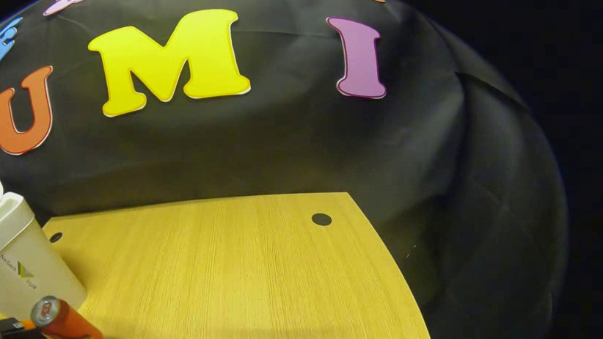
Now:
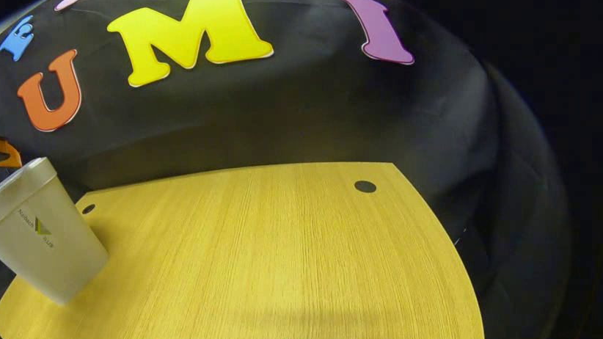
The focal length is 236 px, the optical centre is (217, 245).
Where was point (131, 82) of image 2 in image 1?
[105, 111]
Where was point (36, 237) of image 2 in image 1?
[19, 280]
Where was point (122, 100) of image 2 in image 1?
[96, 128]
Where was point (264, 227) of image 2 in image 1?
[232, 261]
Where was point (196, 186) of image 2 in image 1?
[163, 217]
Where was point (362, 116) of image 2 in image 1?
[323, 152]
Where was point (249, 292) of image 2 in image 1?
[226, 321]
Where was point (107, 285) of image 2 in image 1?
[92, 318]
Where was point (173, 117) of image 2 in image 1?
[144, 150]
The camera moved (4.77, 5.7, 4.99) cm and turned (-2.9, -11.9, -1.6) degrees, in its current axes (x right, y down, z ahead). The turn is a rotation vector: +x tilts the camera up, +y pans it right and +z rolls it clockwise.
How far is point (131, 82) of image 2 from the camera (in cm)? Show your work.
Same point in image 1: (105, 111)
Lens distortion: too large to triangulate
Depth: about 44.0 cm
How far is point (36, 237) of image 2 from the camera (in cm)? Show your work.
Same point in image 1: (19, 280)
Lens distortion: too large to triangulate
Depth: about 33.8 cm
